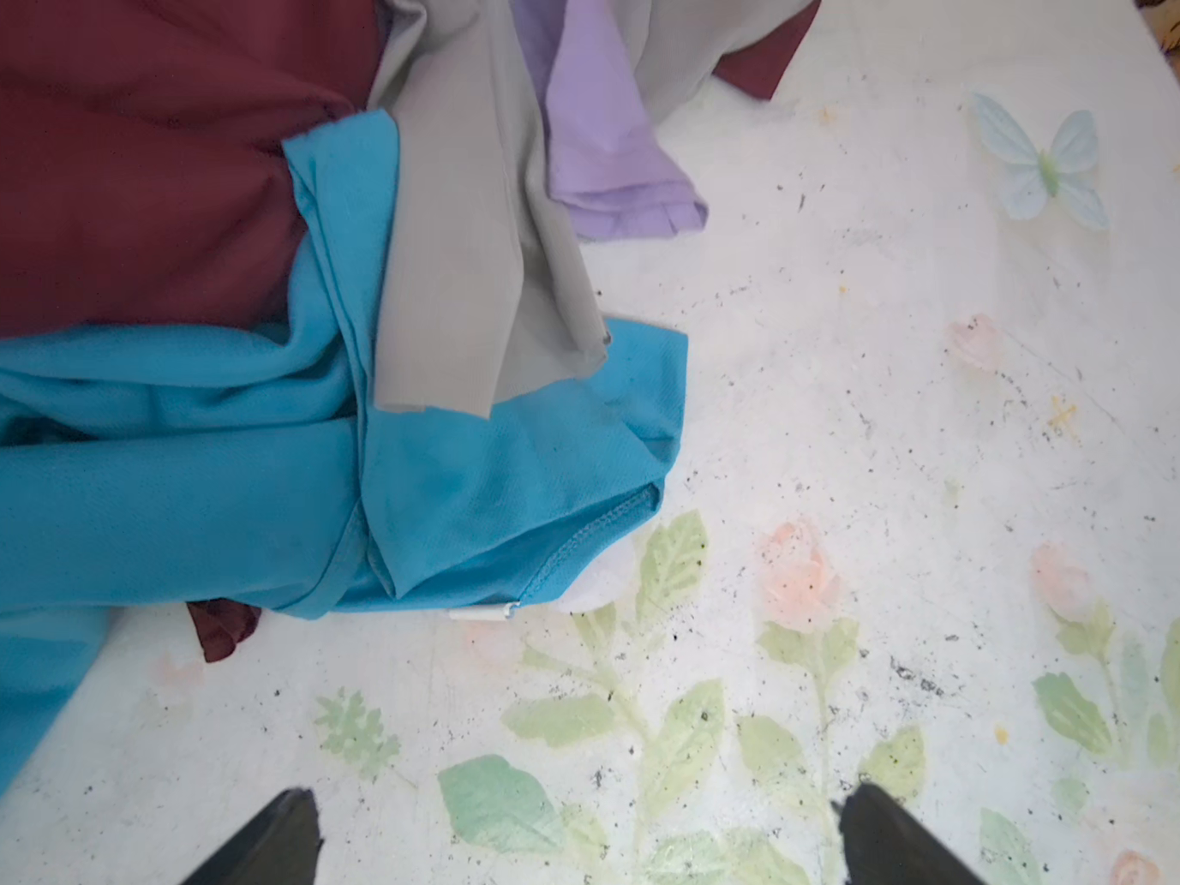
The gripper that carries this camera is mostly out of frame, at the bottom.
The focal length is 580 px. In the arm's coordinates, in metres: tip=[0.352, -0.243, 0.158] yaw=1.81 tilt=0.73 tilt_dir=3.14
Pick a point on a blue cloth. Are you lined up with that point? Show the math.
Blue cloth: at (30, 483)
Where the gripper would land, going straight down: (502, 723)
Error right in the image ≈ -0.122 m
Error up in the image ≈ 0.063 m
Image right, in the arm's axes = (cos(yaw), sin(yaw)) = (cos(1.81), sin(1.81)) = (-0.237, 0.972)
Image up, in the arm's axes = (-sin(yaw), cos(yaw)) = (-0.972, -0.237)
Move = error right * image right + error up * image up = -0.122 * (-0.237, 0.972) + 0.063 * (-0.972, -0.237) = (-0.032, -0.134) m
Goal = tip + move = (0.352, -0.243) + (-0.032, -0.134) = (0.320, -0.377) m
Length of the move = sqrt((-0.032)^2 + (-0.134)^2) = 0.138 m
Lined up (within 0.02 m)? 0.138 >= 0.02, so no
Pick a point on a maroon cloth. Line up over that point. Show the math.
Maroon cloth: at (35, 173)
Where the gripper would land, going straight down: (502, 723)
Error right in the image ≈ -0.106 m
Error up in the image ≈ 0.112 m
Image right, in the arm's axes = (cos(yaw), sin(yaw)) = (cos(1.81), sin(1.81)) = (-0.237, 0.972)
Image up, in the arm's axes = (-sin(yaw), cos(yaw)) = (-0.972, -0.237)
Move = error right * image right + error up * image up = -0.106 * (-0.237, 0.972) + 0.112 * (-0.972, -0.237) = (-0.084, -0.130) m
Goal = tip + move = (0.352, -0.243) + (-0.084, -0.130) = (0.268, -0.373) m
Length of the move = sqrt((-0.084)^2 + (-0.130)^2) = 0.155 m
Lined up before moving (within 0.02 m)? 0.155 >= 0.02, so no
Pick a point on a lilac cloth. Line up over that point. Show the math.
Lilac cloth: at (624, 190)
Where the gripper would land, going straight down: (502, 723)
Error right in the image ≈ 0.053 m
Error up in the image ≈ 0.233 m
Image right, in the arm's axes = (cos(yaw), sin(yaw)) = (cos(1.81), sin(1.81)) = (-0.237, 0.972)
Image up, in the arm's axes = (-sin(yaw), cos(yaw)) = (-0.972, -0.237)
Move = error right * image right + error up * image up = 0.053 * (-0.237, 0.972) + 0.233 * (-0.972, -0.237) = (-0.239, -0.004) m
Goal = tip + move = (0.352, -0.243) + (-0.239, -0.004) = (0.113, -0.247) m
Length of the move = sqrt((-0.239)^2 + (-0.004)^2) = 0.239 m
Lined up before moving (within 0.02 m)? 0.239 >= 0.02, so no
